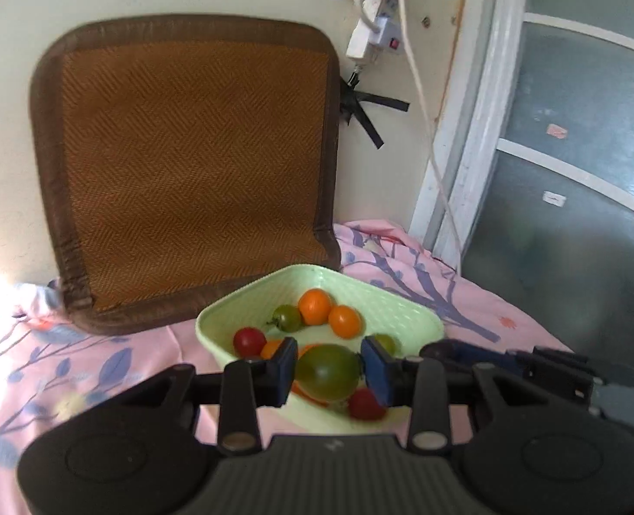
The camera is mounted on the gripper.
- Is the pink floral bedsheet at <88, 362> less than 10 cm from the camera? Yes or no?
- no
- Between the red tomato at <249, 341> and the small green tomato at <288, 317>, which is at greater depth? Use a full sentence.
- Of the red tomato at <249, 341> and the small green tomato at <288, 317>, the one farther from the camera is the small green tomato.
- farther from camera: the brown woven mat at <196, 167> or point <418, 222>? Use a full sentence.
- Measured from the camera, the farther of the brown woven mat at <196, 167> and point <418, 222> is point <418, 222>.
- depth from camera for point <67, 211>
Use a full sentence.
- Measured from the camera, point <67, 211> is 27 cm away.
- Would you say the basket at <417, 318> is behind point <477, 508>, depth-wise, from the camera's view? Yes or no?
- yes
